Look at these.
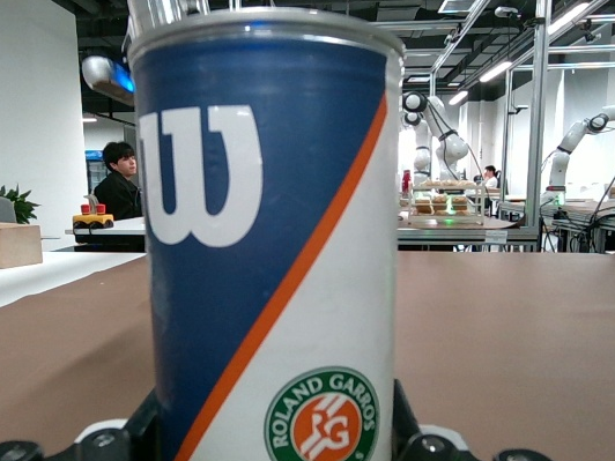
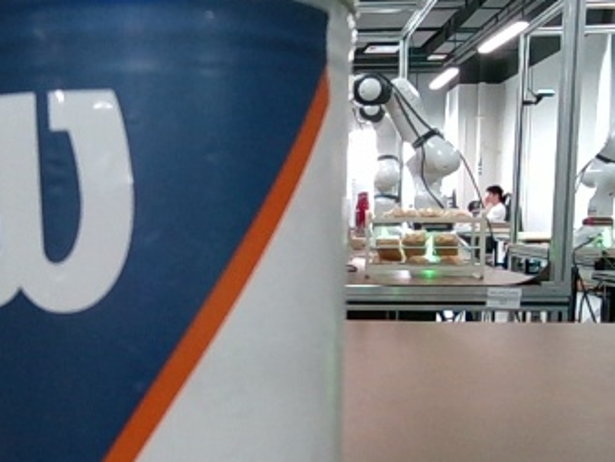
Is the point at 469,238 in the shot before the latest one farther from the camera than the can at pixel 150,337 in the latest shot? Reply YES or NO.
YES
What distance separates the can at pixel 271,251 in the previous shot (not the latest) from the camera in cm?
9.5
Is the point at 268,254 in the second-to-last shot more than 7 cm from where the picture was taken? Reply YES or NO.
YES
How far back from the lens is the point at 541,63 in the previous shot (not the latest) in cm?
175.4
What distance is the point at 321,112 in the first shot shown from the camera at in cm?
9.3
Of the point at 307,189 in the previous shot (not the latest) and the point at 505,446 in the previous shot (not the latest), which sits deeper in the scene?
point at 505,446 in the previous shot (not the latest)
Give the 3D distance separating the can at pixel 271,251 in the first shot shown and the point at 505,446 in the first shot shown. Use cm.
28.6
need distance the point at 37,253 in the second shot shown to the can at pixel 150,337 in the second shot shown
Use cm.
1.9
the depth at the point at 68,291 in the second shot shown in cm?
9.3
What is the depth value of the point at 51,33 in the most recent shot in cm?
9.0
